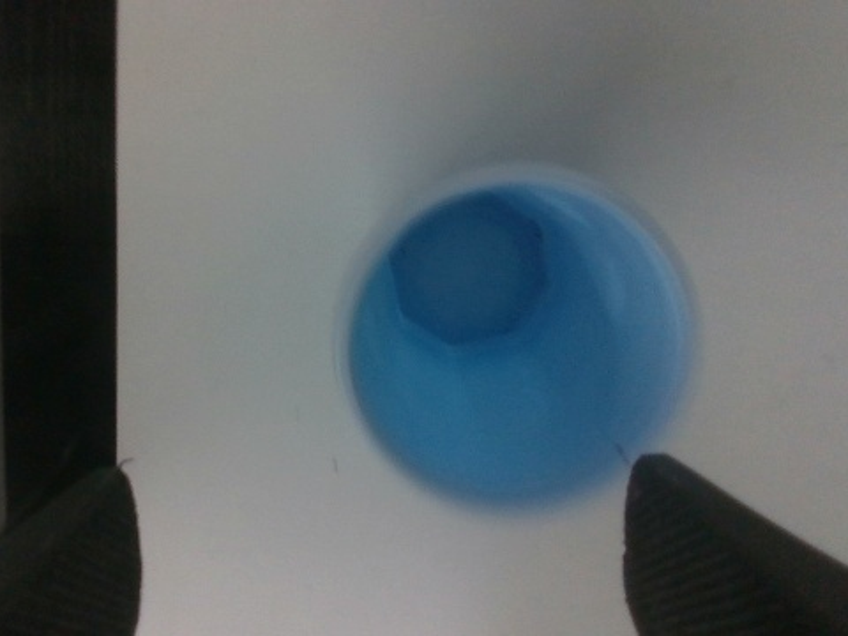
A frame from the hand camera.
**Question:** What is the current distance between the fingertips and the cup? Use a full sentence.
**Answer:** From the fingertips, the distance to the cup comes to 11.8 cm.

